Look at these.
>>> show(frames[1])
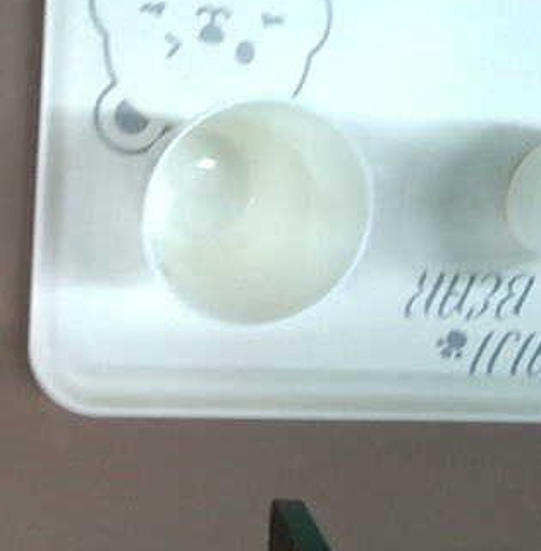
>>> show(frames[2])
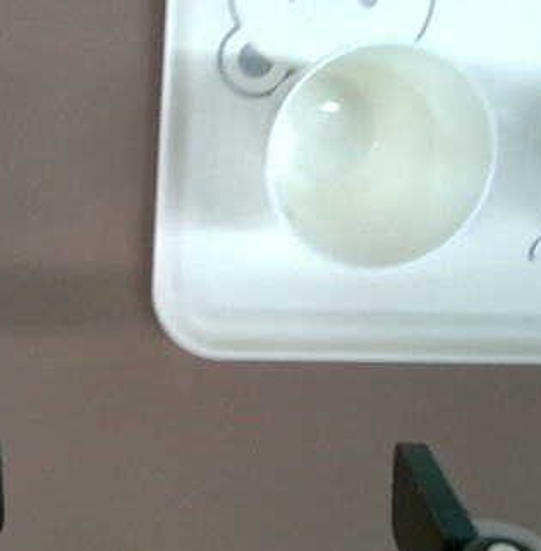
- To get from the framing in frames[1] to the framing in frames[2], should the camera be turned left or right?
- Left
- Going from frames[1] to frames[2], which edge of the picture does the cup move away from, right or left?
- Left
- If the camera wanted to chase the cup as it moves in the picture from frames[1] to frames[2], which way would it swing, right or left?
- Right
